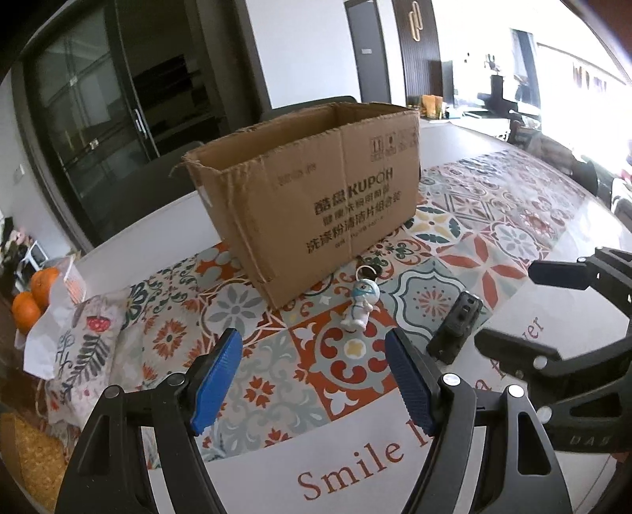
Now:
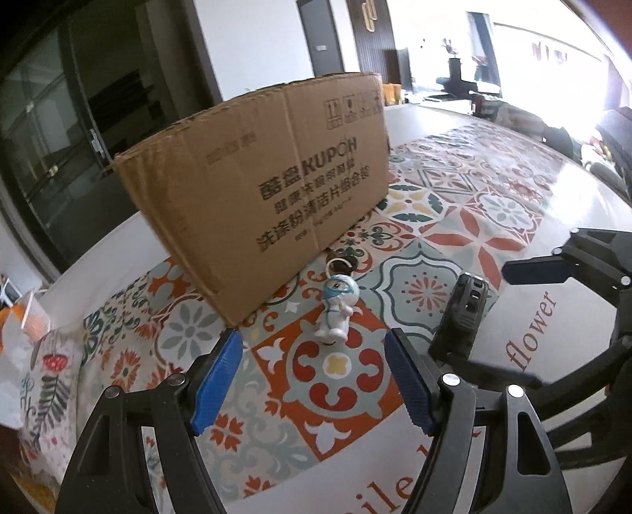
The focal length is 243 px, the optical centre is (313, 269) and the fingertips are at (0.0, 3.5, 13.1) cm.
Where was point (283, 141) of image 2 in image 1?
[335, 170]
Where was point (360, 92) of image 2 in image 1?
[400, 129]
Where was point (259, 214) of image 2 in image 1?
[311, 225]
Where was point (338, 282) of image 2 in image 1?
[364, 285]
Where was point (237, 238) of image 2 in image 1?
[292, 241]
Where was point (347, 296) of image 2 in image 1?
[370, 296]
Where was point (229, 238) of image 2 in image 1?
[287, 241]
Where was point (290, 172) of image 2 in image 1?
[338, 194]
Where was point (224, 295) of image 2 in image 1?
[274, 283]
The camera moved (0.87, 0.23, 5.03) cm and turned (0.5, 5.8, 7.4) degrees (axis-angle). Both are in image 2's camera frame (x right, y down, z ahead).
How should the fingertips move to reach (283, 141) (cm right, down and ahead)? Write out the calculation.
Same point in image 1: (335, 170)
Lens distortion: too large to triangulate
Depth by eye ≈ 14.1 cm
Right of the camera ≈ -2.0 cm
Down from the camera ≈ -8.2 cm
From the fingertips = (right, down, depth) − fingertips = (-2.0, -8.2, 14.1) − (0.0, 3.5, 13.1) = (-2.0, -11.7, 1.0) cm
Between the fingers? no
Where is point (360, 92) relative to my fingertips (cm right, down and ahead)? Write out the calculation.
Same point in image 1: (400, 129)
Lens distortion: too large to triangulate
Depth by eye ≈ 16.5 cm
Right of the camera ≈ 4.0 cm
Down from the camera ≈ -15.1 cm
From the fingertips = (right, down, depth) − fingertips = (4.0, -15.1, 16.5) − (0.0, 3.5, 13.1) = (4.0, -18.6, 3.4) cm
Between the fingers? no
